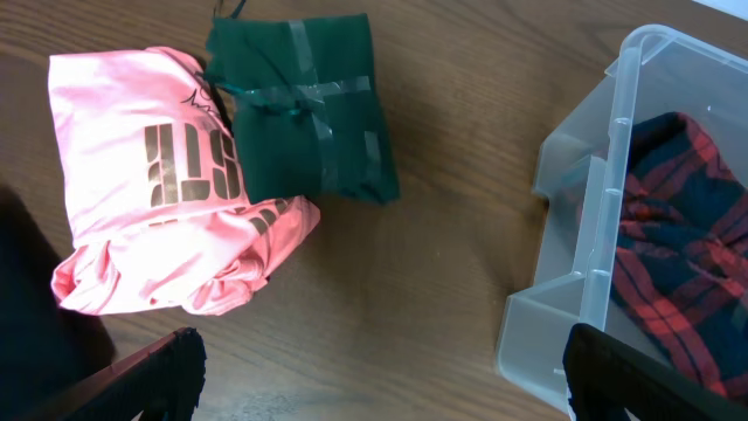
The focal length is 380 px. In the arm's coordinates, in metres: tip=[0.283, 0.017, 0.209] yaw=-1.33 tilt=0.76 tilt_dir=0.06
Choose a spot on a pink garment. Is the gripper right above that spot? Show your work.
Pink garment: pixel (182, 247)
Spot straight below the gripper: (327, 330)
Offset right in the picture ≈ -0.105 m
Offset up in the picture ≈ 0.055 m
Picture right, in the arm's axes = (cos(yaw), sin(yaw)) = (cos(-1.33), sin(-1.33)) = (0.238, -0.971)
Picture up, in the arm's axes = (-sin(yaw), cos(yaw)) = (0.971, 0.238)
Move = offset right × picture right + offset up × picture up = -0.105 × (0.238, -0.971) + 0.055 × (0.971, 0.238) = (0.028, 0.115) m
Goal = tip + move = (0.283, 0.017) + (0.028, 0.115) = (0.311, 0.132) m
Length of the move = √(0.028² + 0.115²) = 0.118 m
Lined up (within 0.02 m)? 0.118 ≥ 0.02, so no
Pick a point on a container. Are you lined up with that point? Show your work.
Container: pixel (671, 74)
Spot straight below the gripper: (327, 330)
Offset right in the picture ≈ 0.240 m
Offset up in the picture ≈ 0.186 m
Picture right, in the arm's axes = (cos(yaw), sin(yaw)) = (cos(-1.33), sin(-1.33)) = (0.238, -0.971)
Picture up, in the arm's axes = (-sin(yaw), cos(yaw)) = (0.971, 0.238)
Move = offset right × picture right + offset up × picture up = 0.240 × (0.238, -0.971) + 0.186 × (0.971, 0.238) = (0.238, -0.189) m
Goal = tip + move = (0.283, 0.017) + (0.238, -0.189) = (0.521, -0.172) m
Length of the move = √(0.238² + (-0.189)²) = 0.304 m
Lined up (within 0.02 m)? 0.304 ≥ 0.02, so no
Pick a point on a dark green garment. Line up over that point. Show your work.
Dark green garment: pixel (297, 161)
Spot straight below the gripper: (327, 330)
Offset right in the picture ≈ -0.030 m
Offset up in the picture ≈ 0.120 m
Picture right, in the arm's axes = (cos(yaw), sin(yaw)) = (cos(-1.33), sin(-1.33)) = (0.238, -0.971)
Picture up, in the arm's axes = (-sin(yaw), cos(yaw)) = (0.971, 0.238)
Move = offset right × picture right + offset up × picture up = -0.030 × (0.238, -0.971) + 0.120 × (0.971, 0.238) = (0.109, 0.058) m
Goal = tip + move = (0.283, 0.017) + (0.109, 0.058) = (0.392, 0.075) m
Length of the move = √(0.109² + 0.058²) = 0.123 m
Lined up to begin with (within 0.02 m)? 0.123 ≥ 0.02, so no
